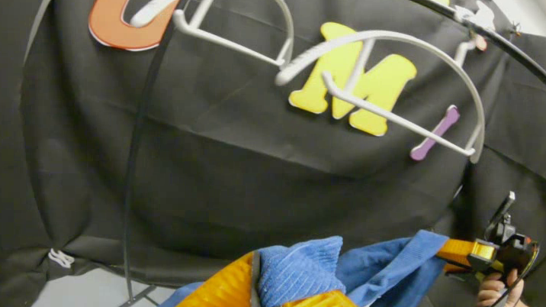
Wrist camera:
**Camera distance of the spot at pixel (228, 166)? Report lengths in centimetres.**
It's 67.0 cm away.

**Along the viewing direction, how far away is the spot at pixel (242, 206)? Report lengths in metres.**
Approximately 0.771 m.

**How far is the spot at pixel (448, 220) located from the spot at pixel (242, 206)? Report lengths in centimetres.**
Somewhere around 87.0 cm.

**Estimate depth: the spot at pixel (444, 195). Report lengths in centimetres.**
I'd estimate 77.3 cm.

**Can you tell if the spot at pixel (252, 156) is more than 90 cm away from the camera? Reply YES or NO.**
NO.

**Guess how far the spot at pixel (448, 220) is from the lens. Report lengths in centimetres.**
About 81.8 cm from the camera.

